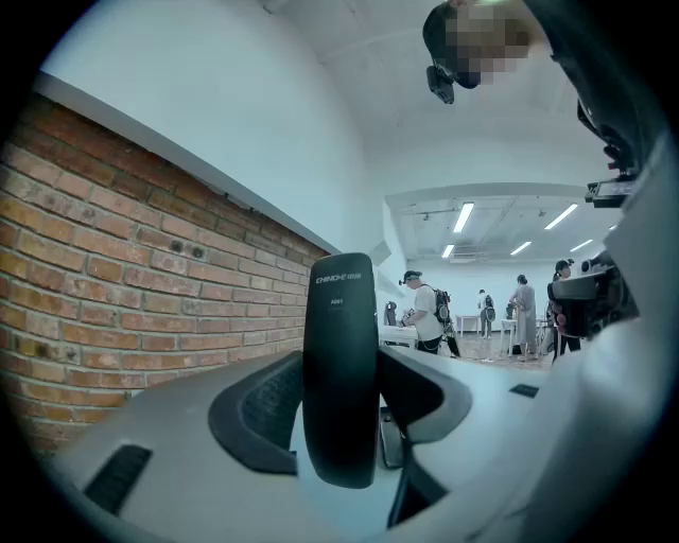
**What's the distance between the point at (431, 194) and the point at (341, 365)? Tell me briefly.**
1731 mm or so.

**What's the depth of the point at (325, 328) in this frame? Tell me briefly.**
The camera is 104 mm from the point at (325, 328).

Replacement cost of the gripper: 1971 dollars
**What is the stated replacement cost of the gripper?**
The gripper's replacement cost is 1971 dollars.

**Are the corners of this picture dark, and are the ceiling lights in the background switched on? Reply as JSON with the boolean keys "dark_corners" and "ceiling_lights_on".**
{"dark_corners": true, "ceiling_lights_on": true}

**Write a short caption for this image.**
Black device held up in a busy workroom

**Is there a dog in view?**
No, there's no dog.

**What's the depth of the point at (341, 365) in this frame? Tell me briefly.**
Somewhere near 96 mm.

